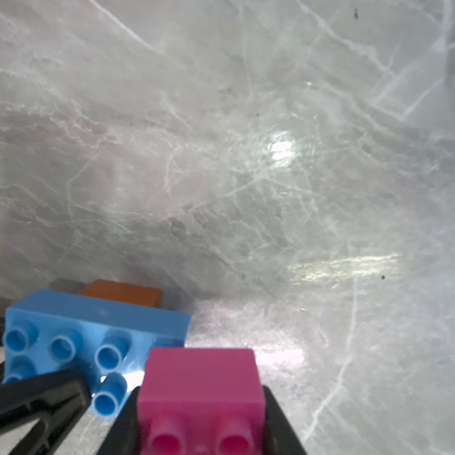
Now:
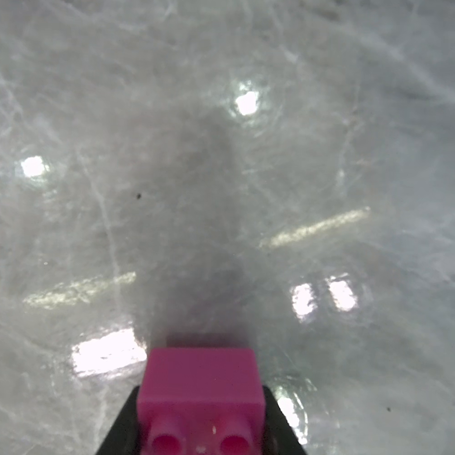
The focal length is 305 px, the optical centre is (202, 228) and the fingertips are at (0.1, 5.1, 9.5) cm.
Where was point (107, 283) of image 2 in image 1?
[344, 332]
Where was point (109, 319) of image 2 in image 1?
[337, 358]
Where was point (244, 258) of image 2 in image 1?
[449, 331]
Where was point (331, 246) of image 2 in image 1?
out of view
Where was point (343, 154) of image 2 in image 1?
out of view
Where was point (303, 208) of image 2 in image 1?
out of view
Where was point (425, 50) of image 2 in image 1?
out of view
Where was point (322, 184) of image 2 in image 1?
out of view
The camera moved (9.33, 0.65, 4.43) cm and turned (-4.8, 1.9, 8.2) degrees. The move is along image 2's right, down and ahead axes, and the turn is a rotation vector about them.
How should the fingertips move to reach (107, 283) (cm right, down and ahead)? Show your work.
In image 1: (344, 332)
Lens distortion: small
With the camera's turn undone = (344, 332) rotated by (4.8, -1.9, -8.2) degrees = (340, 283)
Disparity in x = 340 - 107 = 233 px
Pixels from centre = 340 - 202 = 138 px
Depth = (focal length * move right - pixels from centre * move ahead) / disparity = (305 * 9.33 - 138 * 4.43) / 233 = (2845.65 - 611.34) / 233 = 2234.31 / 233 = 9.6 cm
Right of the camera = (x - centre x) * depth / focal length = (107 - 202) * 9.6 / 305 = -3.0 cm
Down from the camera = (y - centre y) * depth / focal length = (283 - 228) * 9.6 / 305 = 1.7 cm
Offset = (right, down, depth) - fingertips = (-3.0, 1.7, 9.6) - (0.1, 5.1, 9.5) = (-3.1, -3.4, 0.1) cm
Would the fingertips close on that exact spot? no
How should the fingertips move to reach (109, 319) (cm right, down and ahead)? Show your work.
In image 1: (337, 358)
Lens distortion: small
With the camera's turn undone = (337, 358) rotated by (4.8, -1.9, -8.2) degrees = (336, 309)
Disparity in x = 336 - 109 = 227 px
Pixels from centre = 336 - 202 = 134 px
Depth = (focal length * move right - pixels from centre * move ahead) / disparity = (305 * 9.33 - 134 * 4.43) / 227 = (2845.65 - 593.62) / 227 = 2252.03 / 227 = 9.9 cm
Right of the camera ~ -3.0 cm
Down from the camera ~ 2.8 cm
Offset = (right, down, depth) - fingertips = (-3.0, 2.8, 9.9) - (0.1, 5.1, 9.5) = (-3.1, -2.3, 0.4) cm
Would the fingertips close on that exact spot? no
